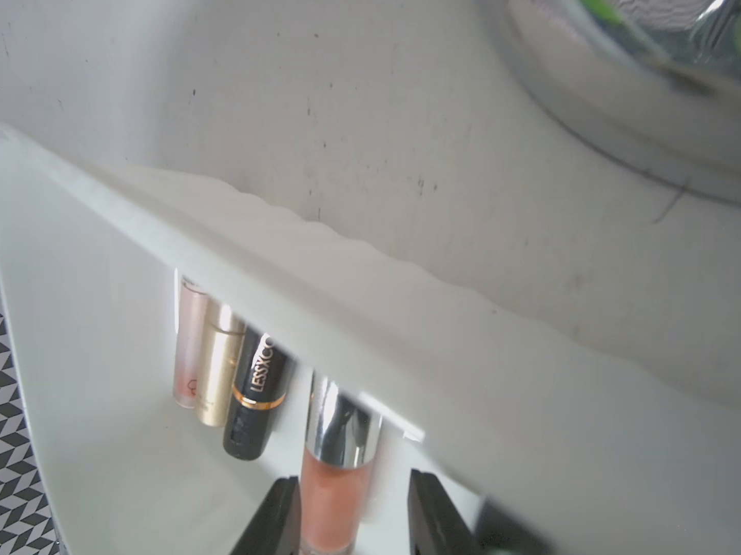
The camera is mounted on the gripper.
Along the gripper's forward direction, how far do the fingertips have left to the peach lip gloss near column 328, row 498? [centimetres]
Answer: About 0.8 cm
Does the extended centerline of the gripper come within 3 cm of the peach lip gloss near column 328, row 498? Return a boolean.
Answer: True
